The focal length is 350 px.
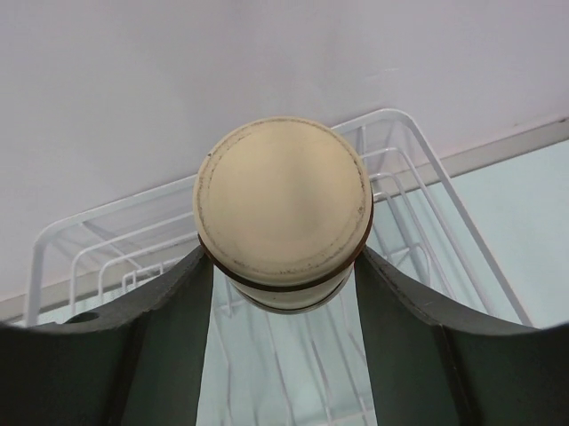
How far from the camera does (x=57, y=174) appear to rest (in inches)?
9.20

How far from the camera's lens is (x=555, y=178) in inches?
12.43

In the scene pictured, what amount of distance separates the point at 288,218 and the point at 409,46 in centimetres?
17.1

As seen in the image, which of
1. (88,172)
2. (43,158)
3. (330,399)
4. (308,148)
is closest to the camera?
(308,148)

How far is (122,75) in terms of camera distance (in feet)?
0.622

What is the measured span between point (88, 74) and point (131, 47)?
29mm

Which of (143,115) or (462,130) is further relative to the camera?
(462,130)

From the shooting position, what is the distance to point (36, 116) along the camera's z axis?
19.6 cm

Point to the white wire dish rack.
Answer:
(428, 169)

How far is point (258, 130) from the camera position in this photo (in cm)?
12.9

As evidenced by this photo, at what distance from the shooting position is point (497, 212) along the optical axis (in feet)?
1.018

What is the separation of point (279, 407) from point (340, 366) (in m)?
0.058

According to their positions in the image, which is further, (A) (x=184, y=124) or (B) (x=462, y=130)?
(B) (x=462, y=130)

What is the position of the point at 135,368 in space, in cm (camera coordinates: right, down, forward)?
(-3.1, 3.2, 7.1)

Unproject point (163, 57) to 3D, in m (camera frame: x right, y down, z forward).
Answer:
(-0.068, -0.086, 0.187)

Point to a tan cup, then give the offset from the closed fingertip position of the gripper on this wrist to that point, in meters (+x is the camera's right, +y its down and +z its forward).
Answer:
[283,209], offset (-0.001, -0.019, -0.032)

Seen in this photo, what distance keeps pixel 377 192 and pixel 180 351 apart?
27.8 centimetres

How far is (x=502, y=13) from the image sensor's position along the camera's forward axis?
217 mm

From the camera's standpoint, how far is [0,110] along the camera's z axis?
18.7cm
